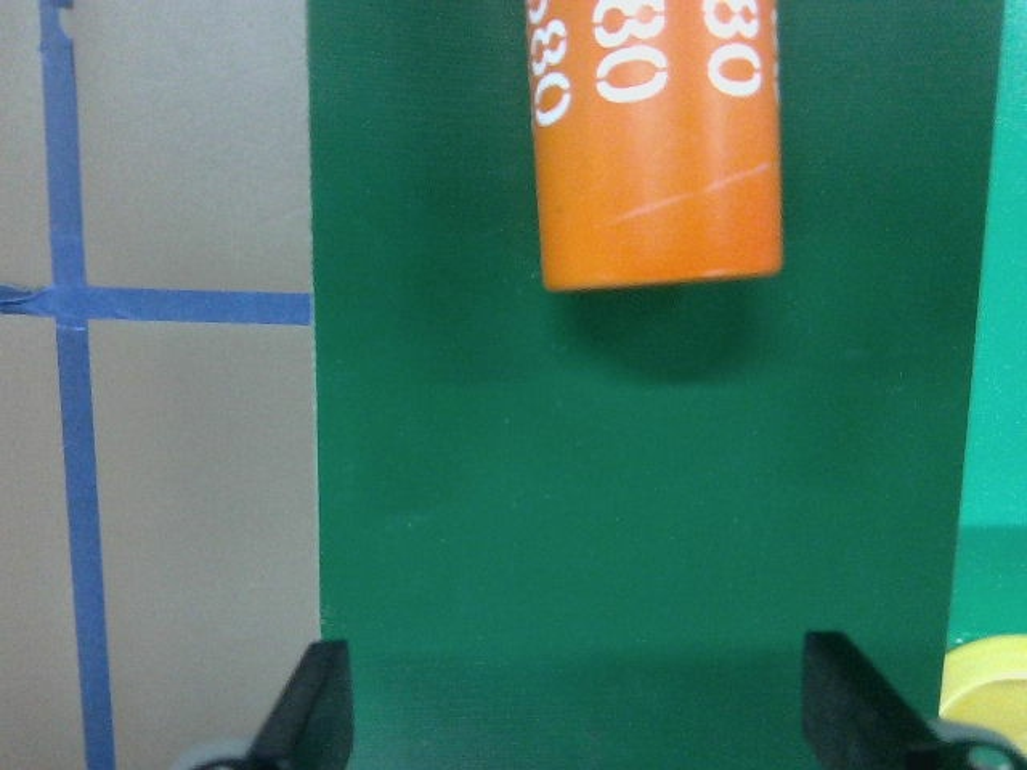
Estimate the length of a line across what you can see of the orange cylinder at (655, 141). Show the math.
Real size ≈ 4.4 cm
Opposite edges: (535, 145), (779, 138)
Apparent size = √((779 − 535)² + (145 − 138)²) = 244 px
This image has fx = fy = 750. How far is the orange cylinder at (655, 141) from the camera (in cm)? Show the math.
Depth = focal length × real size ÷ apparent size = 750 × 4.4 ÷ 244 = 13.5 cm
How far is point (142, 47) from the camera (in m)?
0.222
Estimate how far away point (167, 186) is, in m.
0.227
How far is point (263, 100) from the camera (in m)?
0.224
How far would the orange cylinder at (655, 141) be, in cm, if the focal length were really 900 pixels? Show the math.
Depth = focal length × real size ÷ apparent size = 900 × 4.4 ÷ 244 = 16.2 cm
